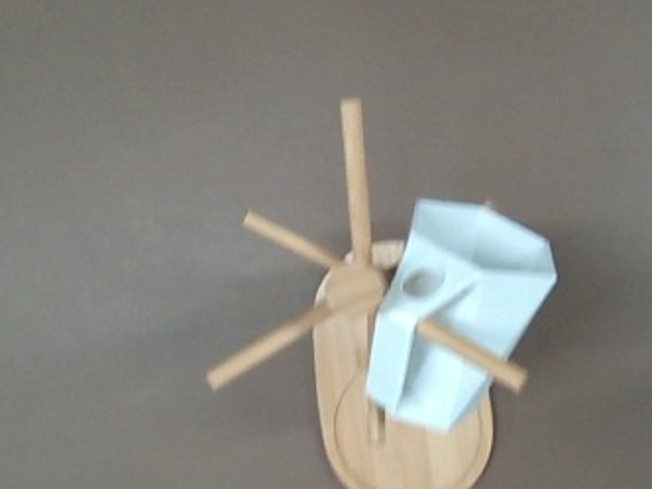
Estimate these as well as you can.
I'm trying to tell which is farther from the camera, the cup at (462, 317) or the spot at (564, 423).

spot at (564, 423)

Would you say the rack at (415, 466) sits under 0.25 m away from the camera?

no

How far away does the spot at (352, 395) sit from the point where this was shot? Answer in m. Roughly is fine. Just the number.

0.61

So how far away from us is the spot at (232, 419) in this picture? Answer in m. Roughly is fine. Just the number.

0.63

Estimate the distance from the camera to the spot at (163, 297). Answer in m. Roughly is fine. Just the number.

0.65

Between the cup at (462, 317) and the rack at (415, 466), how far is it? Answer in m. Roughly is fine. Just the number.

0.28

